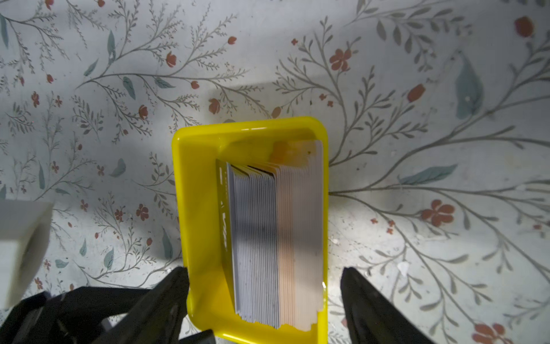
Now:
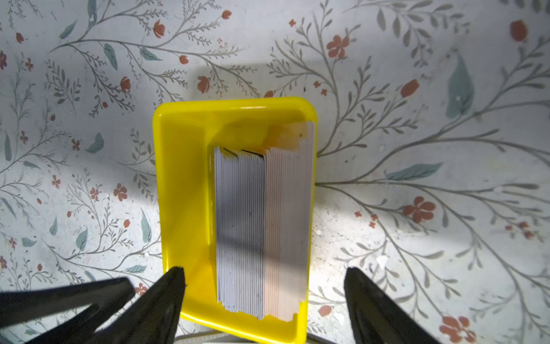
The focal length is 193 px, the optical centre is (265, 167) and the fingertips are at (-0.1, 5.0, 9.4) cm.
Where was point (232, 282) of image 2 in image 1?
[247, 293]
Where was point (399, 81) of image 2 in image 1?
[405, 87]
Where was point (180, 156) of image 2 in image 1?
[196, 176]
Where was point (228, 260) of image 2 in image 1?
[243, 272]
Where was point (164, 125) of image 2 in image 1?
[182, 148]
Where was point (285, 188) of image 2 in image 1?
[297, 202]
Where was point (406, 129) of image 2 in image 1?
[416, 133]
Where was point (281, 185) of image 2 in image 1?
[293, 200]
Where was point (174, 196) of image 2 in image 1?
[192, 213]
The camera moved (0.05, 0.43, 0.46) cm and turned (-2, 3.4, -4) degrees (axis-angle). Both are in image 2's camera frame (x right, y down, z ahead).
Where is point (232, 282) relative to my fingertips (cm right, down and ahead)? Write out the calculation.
In image 1: (247, 293)
Lens distortion: small
Without the rotation = (247, 293) rotated by (2, -3.4, 4) degrees = (227, 283)
Disparity in x = 227 - 232 = -5 px, too small to triangulate
Depth by eye ≈ 11.1 cm
Right of the camera ≈ -1.9 cm
Down from the camera ≈ 6.2 cm
Offset = (right, down, depth) - fingertips = (-1.9, 6.2, 11.1) - (-0.1, 5.0, 9.4) = (-1.8, 1.2, 1.7) cm
Between the fingers? maybe
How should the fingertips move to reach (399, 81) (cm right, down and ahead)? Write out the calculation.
In image 1: (405, 87)
Lens distortion: small
Without the rotation = (405, 87) rotated by (2, -3.4, 4) degrees = (395, 92)
Disparity in y = 92 - 81 = 11 px
Pixels from centre = 92 - 167 = -75 px
Depth = (focal length * move down - pixels from centre * move ahead) / disparity = (193 * 0.43 - (-75) * 0.46) / 11 = (82.99 - (-34.5)) / 11 = 117.49 / 11 = 10.7 cm
Right of the camera ≈ 7.5 cm
Down from the camera ≈ -4.5 cm
Offset = (right, down, depth) - fingertips = (7.5, -4.5, 10.7) - (-0.1, 5.0, 9.4) = (7.6, -9.5, 1.3) cm
Between the fingers? no
